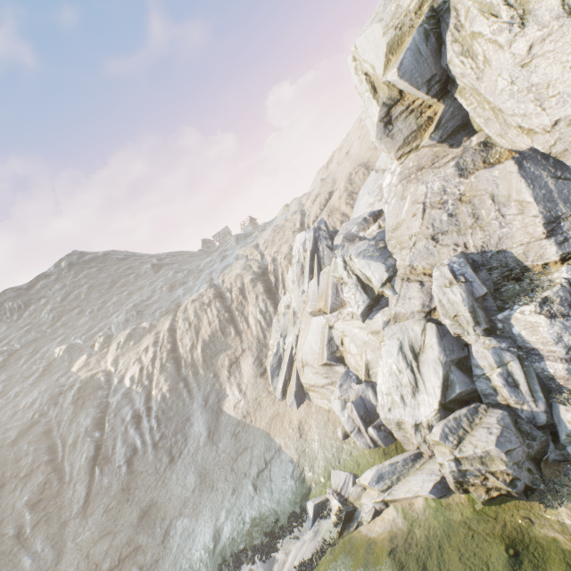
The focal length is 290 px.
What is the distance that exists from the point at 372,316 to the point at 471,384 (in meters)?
7.38

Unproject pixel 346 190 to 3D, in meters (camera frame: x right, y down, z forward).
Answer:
(8.78, -13.65, 41.00)

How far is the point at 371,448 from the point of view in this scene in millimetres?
17453

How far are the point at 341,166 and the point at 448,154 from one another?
40.1 meters

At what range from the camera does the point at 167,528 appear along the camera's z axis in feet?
72.8

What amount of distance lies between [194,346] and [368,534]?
30414 millimetres

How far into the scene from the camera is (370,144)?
1804 inches

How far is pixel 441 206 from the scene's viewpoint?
1670 centimetres

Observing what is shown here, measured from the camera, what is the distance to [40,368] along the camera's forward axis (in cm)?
5547

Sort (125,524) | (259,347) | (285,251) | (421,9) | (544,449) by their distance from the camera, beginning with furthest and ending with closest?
(285,251) → (259,347) → (125,524) → (421,9) → (544,449)

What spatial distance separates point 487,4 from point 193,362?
38.5 metres

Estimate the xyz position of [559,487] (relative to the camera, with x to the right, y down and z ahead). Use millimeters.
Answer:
(9992, 7360, 10398)

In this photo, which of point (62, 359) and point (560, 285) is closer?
point (560, 285)

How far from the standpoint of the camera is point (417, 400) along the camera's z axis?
14.8 meters

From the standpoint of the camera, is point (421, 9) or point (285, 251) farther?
point (285, 251)

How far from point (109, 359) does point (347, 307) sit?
44552 mm

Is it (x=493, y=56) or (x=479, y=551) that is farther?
(x=493, y=56)

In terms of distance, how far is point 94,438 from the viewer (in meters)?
33.0

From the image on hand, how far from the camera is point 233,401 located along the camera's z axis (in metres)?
29.7

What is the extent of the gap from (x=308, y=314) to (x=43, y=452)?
36.1 metres

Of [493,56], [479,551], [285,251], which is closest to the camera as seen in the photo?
[479,551]

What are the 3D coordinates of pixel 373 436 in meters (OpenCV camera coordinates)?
(5.40, 9.29, 17.53)

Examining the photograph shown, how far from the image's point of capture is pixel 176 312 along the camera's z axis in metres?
51.8
